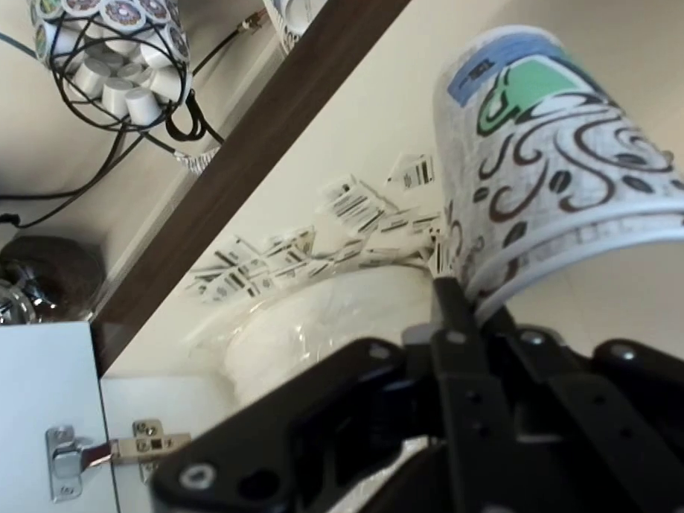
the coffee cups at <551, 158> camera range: 0.148 m.
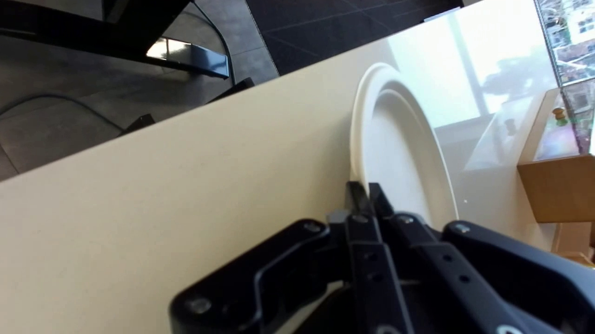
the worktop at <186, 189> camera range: 0.176 m.
